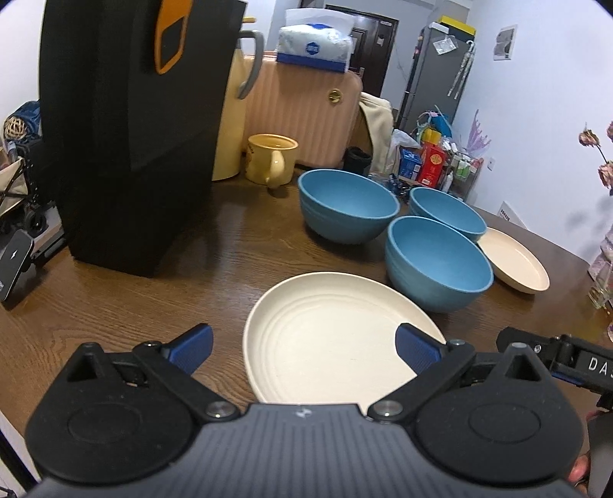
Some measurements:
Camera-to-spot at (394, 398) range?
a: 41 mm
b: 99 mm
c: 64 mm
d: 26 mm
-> c: 64 mm
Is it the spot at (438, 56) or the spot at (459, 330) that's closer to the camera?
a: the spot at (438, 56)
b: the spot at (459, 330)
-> b: the spot at (459, 330)
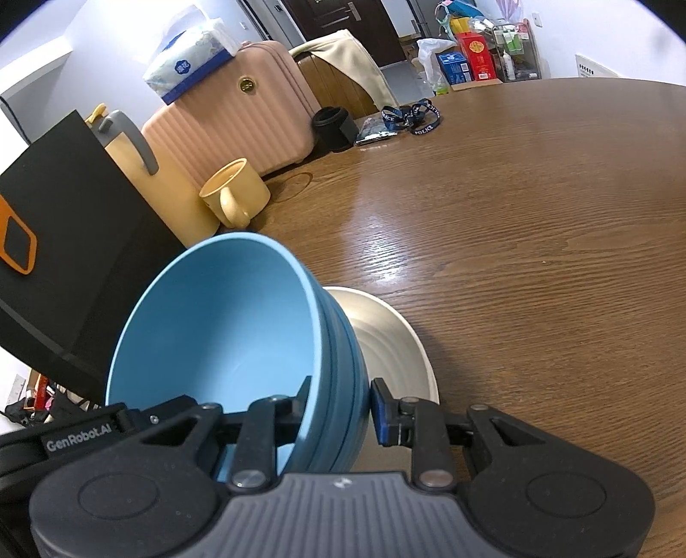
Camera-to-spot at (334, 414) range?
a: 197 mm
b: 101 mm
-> b: 101 mm
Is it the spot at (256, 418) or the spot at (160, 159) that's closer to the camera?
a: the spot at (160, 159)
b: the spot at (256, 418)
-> b: the spot at (256, 418)
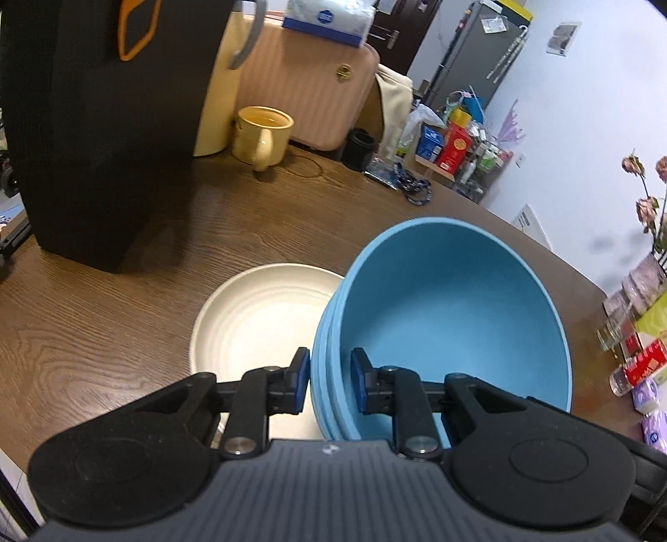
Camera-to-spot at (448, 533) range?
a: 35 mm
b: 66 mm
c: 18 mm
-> a: 35 mm
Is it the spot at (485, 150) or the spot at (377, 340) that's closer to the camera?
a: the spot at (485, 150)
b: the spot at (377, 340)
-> b: the spot at (377, 340)
